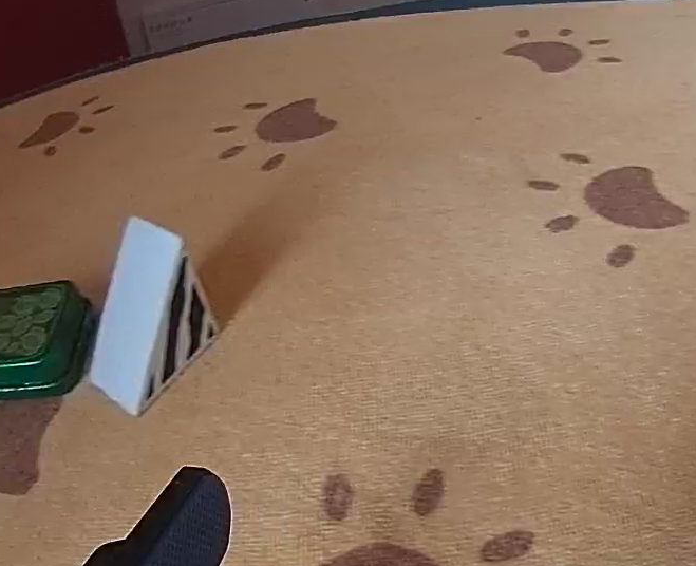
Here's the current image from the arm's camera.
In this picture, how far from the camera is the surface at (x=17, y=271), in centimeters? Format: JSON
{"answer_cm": 27.0}
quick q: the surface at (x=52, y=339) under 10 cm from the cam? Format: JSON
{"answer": false}
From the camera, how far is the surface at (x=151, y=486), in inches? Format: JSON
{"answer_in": 7.1}
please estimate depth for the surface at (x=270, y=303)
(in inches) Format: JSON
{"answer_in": 8.9}
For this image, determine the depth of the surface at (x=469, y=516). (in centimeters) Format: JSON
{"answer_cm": 15.7}
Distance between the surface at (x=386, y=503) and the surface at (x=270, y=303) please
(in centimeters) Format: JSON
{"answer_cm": 8.7}
